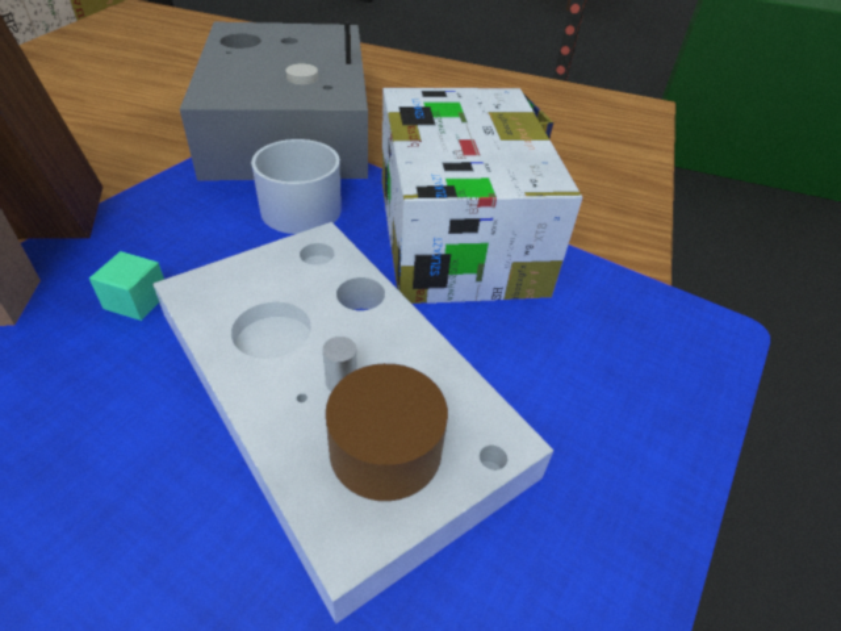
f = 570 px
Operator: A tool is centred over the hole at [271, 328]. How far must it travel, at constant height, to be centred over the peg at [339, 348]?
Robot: 6 centimeters
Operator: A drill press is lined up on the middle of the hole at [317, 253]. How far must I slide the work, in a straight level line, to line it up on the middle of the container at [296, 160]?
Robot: 9 centimeters
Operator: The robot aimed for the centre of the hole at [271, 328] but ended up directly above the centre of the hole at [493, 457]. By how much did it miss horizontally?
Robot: 14 centimeters
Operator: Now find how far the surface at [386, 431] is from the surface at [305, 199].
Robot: 22 centimeters
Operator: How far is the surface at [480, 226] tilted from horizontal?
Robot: 90 degrees
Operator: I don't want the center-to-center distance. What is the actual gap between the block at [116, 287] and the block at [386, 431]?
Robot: 1 centimeter
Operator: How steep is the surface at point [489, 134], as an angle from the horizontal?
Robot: 0 degrees
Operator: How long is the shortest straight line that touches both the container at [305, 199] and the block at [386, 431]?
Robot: 3 centimeters
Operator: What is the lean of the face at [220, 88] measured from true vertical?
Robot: 90 degrees
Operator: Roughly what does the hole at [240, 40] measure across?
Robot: 4 centimeters
